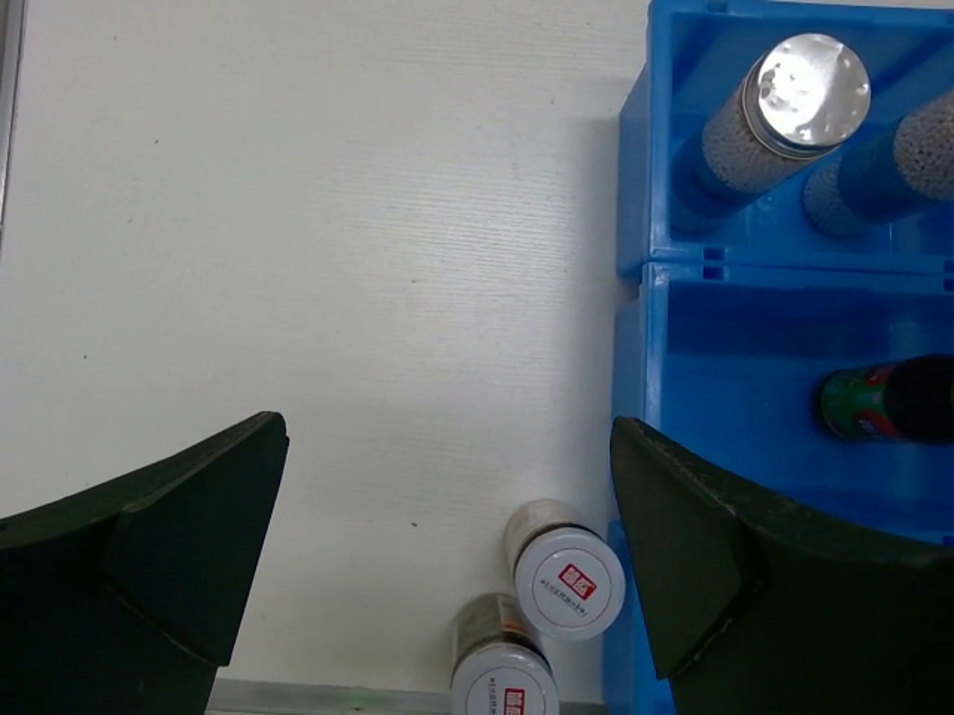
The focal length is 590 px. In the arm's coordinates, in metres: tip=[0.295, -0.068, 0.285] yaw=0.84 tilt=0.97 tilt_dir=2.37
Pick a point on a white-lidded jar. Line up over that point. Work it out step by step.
White-lidded jar: at (568, 574)
Going straight down, the gripper lands at: (441, 418)
Gap right in the picture ≈ 0.072 m
Gap up in the picture ≈ -0.086 m
Picture right, in the arm's axes = (cos(yaw), sin(yaw)) = (cos(0.84), sin(0.84)) = (0.667, 0.745)
Picture up, in the arm's axes = (-sin(yaw), cos(yaw)) = (-0.745, 0.667)
Move = gap right × picture right + gap up × picture up = 0.072 × (0.667, 0.745) + (-0.086) × (-0.745, 0.667) = (0.112, -0.004) m
Goal = tip + move = (0.295, -0.068) + (0.112, -0.004) = (0.407, -0.072) m
Length of the move = √(0.112² + (-0.004)²) = 0.112 m
Lined up to begin with (within 0.02 m)? 0.112 ≥ 0.02, so no
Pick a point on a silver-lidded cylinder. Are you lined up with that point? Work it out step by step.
Silver-lidded cylinder: at (799, 103)
Going straight down, the gripper lands at: (441, 418)
Gap right in the picture ≈ 0.172 m
Gap up in the picture ≈ 0.154 m
Picture right, in the arm's axes = (cos(yaw), sin(yaw)) = (cos(0.84), sin(0.84)) = (0.667, 0.745)
Picture up, in the arm's axes = (-sin(yaw), cos(yaw)) = (-0.745, 0.667)
Move = gap right × picture right + gap up × picture up = 0.172 × (0.667, 0.745) + 0.154 × (-0.745, 0.667) = (0.000, 0.231) m
Goal = tip + move = (0.295, -0.068) + (0.000, 0.231) = (0.295, 0.163) m
Length of the move = √(0.000² + 0.231²) = 0.231 m
Lined up (within 0.02 m)? 0.231 ≥ 0.02, so no
